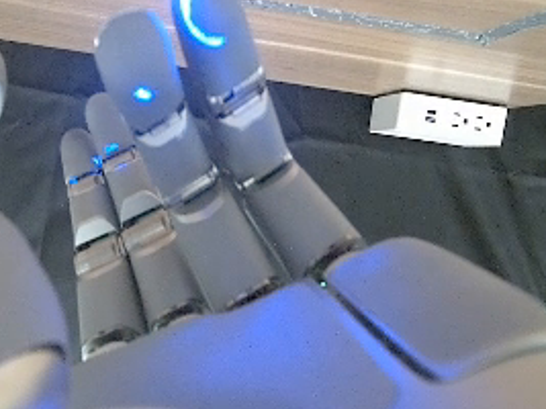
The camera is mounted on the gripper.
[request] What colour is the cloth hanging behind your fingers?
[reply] The cloth is black.
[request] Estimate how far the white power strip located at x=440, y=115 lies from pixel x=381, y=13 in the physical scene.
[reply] 11.7 inches
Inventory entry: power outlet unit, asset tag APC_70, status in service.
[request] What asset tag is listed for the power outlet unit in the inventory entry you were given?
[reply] The asset tag listed is APC_70.
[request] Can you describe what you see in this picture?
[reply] A grey robotic hand with jointed fingers and blue light on it is held in front of a dark cloth, with a wooden surface and a white power outlet unit behind it.
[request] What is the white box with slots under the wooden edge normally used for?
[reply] Plugging in electrical devices
